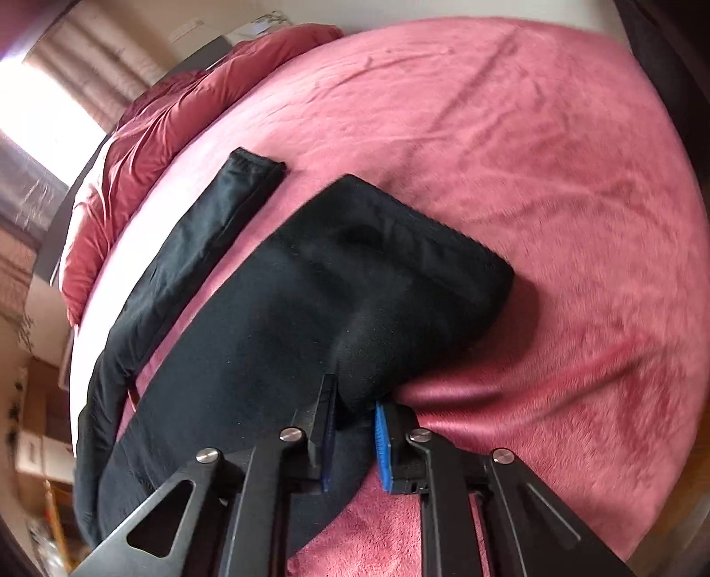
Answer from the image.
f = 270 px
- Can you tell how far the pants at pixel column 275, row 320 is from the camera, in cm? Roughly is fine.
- Approx. 15 centimetres
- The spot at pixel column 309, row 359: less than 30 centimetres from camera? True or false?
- True
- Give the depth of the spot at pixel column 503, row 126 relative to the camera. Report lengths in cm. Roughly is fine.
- Approx. 16 centimetres
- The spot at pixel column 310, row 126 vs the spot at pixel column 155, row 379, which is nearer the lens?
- The spot at pixel column 155, row 379
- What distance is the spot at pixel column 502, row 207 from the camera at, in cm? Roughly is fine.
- Approx. 14 centimetres
